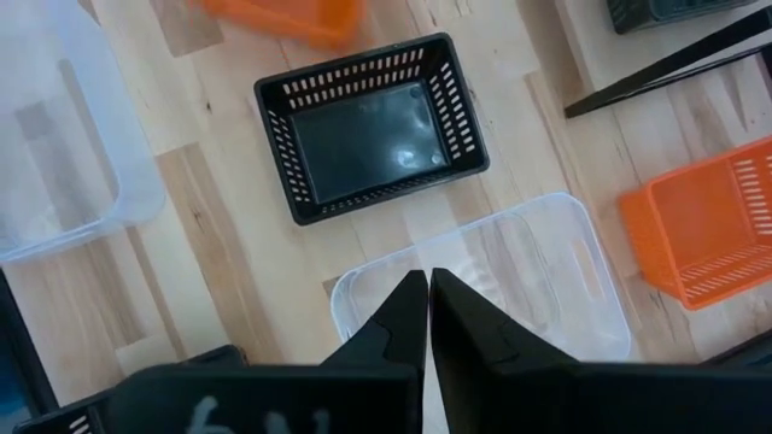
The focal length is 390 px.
Which side of the photo is the orange basket located at <695, 215> on, right or left? Format: JSON Answer: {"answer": "right"}
In a 1x2 grid whose cells are indexed by decreasing x, which cell contains the orange basket located at <695, 215>, column 1 or column 0? Format: JSON Answer: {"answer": "column 0"}
